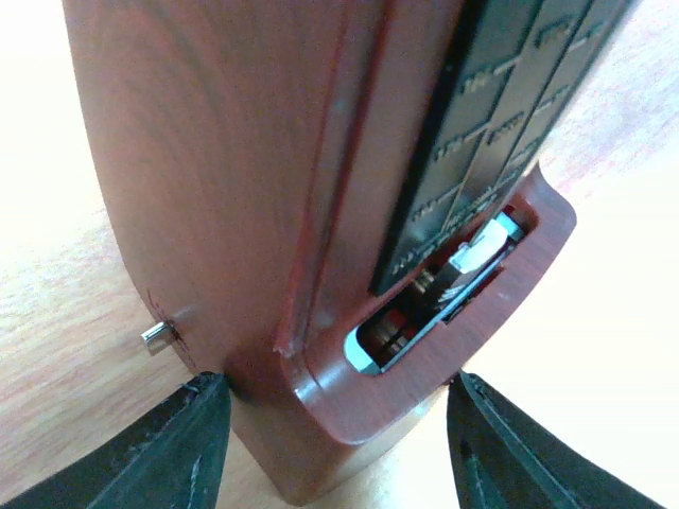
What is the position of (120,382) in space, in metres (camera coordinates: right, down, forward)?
(-0.063, 0.038, 0.121)

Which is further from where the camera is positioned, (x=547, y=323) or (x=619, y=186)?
(x=619, y=186)

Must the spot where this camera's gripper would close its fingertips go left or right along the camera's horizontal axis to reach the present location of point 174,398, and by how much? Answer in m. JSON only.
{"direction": "left", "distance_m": 0.031}

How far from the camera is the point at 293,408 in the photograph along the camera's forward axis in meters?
0.073

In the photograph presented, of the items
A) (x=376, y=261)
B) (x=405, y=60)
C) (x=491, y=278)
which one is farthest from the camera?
(x=491, y=278)

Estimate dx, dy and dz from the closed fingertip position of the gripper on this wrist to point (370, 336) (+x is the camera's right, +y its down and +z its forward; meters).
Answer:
(0.006, -0.018, -0.018)

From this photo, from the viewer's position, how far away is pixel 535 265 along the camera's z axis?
0.090 metres

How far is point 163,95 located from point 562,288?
0.543 feet

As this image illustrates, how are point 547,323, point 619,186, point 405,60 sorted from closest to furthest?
point 405,60, point 547,323, point 619,186

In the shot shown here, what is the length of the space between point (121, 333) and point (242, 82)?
0.109 m

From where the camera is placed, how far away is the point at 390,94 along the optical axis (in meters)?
0.040

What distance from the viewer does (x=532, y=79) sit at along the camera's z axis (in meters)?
0.054

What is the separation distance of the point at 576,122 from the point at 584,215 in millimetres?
69

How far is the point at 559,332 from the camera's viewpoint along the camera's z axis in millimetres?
158

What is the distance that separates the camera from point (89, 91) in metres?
0.081

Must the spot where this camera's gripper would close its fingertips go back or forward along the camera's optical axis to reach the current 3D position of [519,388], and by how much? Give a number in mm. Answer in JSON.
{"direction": "forward", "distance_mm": 48}

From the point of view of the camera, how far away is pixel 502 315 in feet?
0.274

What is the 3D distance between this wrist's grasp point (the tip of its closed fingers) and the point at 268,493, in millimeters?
43

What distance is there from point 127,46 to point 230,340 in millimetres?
55

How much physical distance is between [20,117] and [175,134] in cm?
14.5

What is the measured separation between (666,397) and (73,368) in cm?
20.3

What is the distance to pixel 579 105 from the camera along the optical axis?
0.241 m

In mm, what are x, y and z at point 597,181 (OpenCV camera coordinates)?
(133, -35, 209)

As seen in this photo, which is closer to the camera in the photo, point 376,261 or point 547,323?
point 376,261

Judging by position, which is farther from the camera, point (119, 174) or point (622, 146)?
point (622, 146)

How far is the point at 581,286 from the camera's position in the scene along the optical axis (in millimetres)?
172

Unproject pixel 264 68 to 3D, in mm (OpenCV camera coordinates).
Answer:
(-7, -19, 42)
